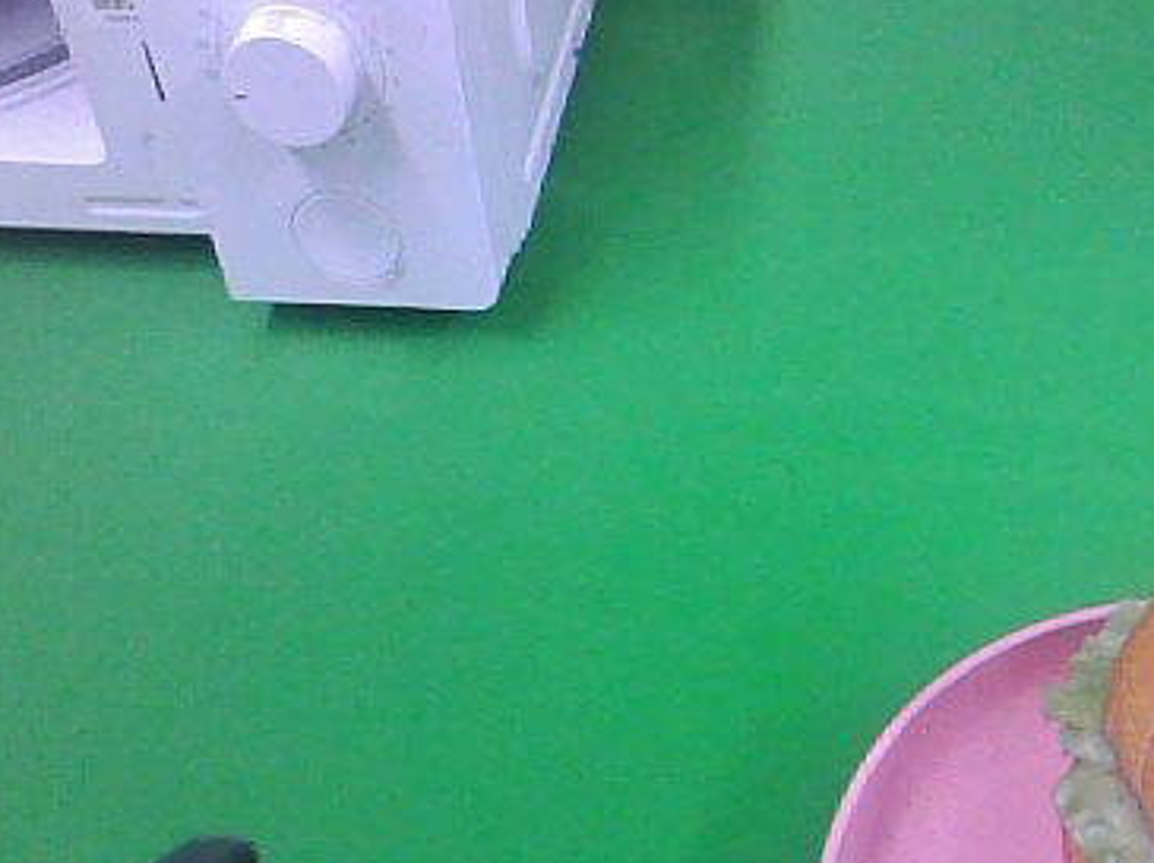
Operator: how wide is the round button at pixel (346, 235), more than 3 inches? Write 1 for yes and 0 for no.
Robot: 0
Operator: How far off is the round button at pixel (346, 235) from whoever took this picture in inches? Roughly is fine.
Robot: Roughly 20 inches from the viewpoint.
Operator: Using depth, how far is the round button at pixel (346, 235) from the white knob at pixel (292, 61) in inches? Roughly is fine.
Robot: Roughly 3 inches.
